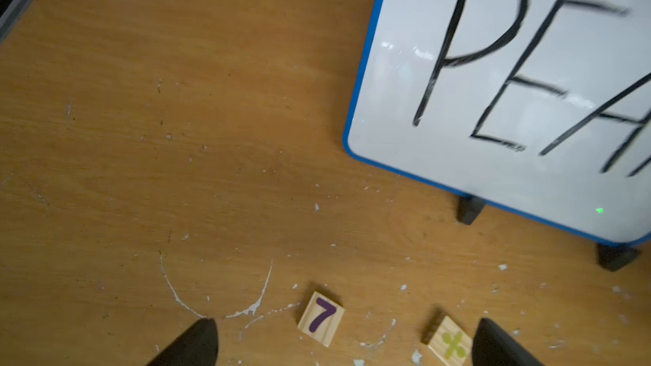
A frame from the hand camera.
Operator: the block near (323, 315) how wide
Tell me briefly.
Robot: About 0.029 meters.
Operator: Tell me the distance from the viewpoint to the block near (323, 315). Tell me briefly.
Robot: Looks like 0.216 meters.
